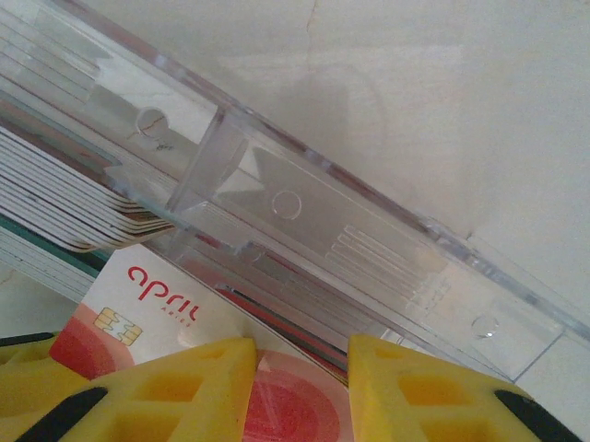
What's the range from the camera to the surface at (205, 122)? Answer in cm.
about 14.7cm
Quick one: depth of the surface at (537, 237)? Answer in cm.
about 15.5cm
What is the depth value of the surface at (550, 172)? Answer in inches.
about 5.8in
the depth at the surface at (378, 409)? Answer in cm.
about 6.1cm
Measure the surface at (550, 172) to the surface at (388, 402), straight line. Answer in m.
about 0.135m
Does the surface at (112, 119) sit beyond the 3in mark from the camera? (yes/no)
yes
